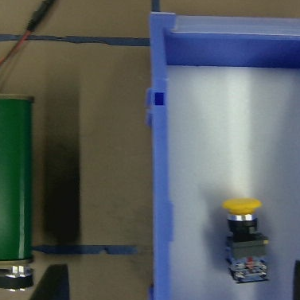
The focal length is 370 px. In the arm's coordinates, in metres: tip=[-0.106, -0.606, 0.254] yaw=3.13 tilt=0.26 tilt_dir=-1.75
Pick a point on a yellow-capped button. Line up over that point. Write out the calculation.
Yellow-capped button: pixel (243, 238)
Going straight down, the gripper lands at: (162, 237)
Error right in the image ≈ 0.085 m
Error up in the image ≈ -0.013 m
Image right, in the arm's axes = (cos(yaw), sin(yaw)) = (cos(3.13), sin(3.13)) = (-1.000, 0.012)
Image up, in the arm's axes = (-sin(yaw), cos(yaw)) = (-0.012, -1.000)
Move = error right * image right + error up * image up = 0.085 * (-1.000, 0.012) + (-0.013) * (-0.012, -1.000) = (-0.085, 0.014) m
New position = tip + move = (-0.106, -0.606) + (-0.085, 0.014) = (-0.191, -0.592) m
Distance to move = sqrt((-0.085)^2 + 0.014^2) = 0.086 m
Lined up before the move (within 0.02 m)? 0.086 >= 0.02, so no
